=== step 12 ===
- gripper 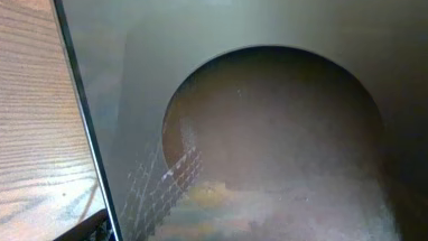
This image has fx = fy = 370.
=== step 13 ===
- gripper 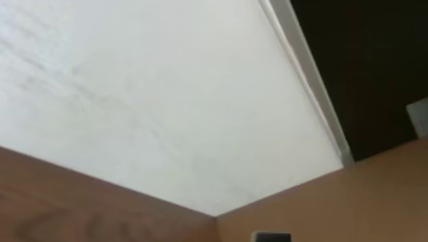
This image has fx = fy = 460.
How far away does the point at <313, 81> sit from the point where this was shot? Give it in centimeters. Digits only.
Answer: 67.3
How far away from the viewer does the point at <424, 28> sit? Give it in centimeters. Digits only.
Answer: 71.7
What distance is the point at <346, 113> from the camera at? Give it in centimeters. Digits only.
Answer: 91.1
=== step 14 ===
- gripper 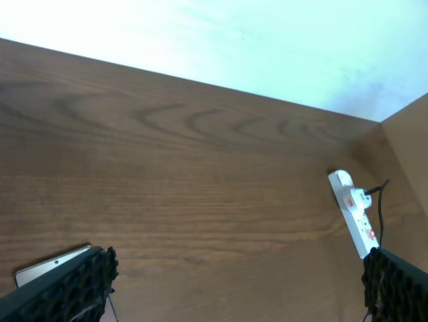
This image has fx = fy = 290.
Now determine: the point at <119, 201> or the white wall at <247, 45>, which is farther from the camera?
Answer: white wall at <247, 45>
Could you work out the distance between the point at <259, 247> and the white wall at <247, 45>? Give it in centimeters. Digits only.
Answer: 37.0
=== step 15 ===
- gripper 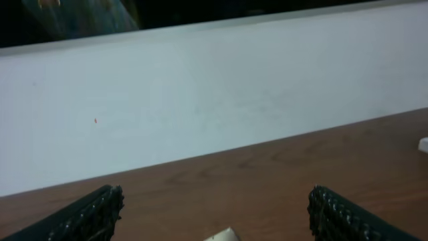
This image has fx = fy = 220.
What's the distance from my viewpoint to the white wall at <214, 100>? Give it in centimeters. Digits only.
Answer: 63.6
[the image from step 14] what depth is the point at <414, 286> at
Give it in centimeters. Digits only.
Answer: 6.6
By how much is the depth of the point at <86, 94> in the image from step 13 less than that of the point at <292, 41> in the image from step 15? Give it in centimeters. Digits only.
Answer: 9.0
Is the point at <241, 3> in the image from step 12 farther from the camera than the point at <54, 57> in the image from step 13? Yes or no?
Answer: no
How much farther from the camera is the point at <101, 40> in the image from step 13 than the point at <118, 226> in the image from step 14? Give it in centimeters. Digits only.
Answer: 6.5
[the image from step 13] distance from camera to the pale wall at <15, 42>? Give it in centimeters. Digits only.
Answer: 43.1
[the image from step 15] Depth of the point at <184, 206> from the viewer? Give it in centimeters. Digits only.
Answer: 47.4
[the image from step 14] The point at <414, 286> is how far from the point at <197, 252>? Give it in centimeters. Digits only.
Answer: 38.9
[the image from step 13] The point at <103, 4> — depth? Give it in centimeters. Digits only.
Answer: 41.8
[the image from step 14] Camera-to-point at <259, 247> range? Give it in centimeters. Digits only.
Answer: 49.2
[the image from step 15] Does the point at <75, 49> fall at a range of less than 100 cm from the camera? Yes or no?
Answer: yes
